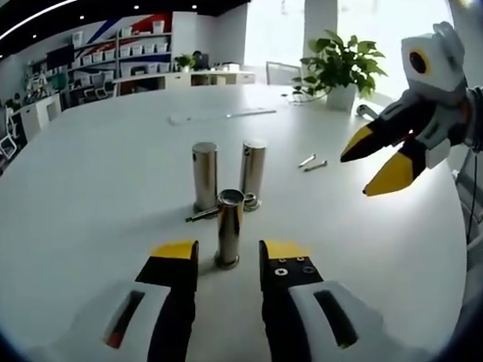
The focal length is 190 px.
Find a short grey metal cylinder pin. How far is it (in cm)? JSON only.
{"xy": [231, 199], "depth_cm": 9.3}
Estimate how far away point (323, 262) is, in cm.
11.6
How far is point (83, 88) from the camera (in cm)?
347.2
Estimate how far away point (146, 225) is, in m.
0.148
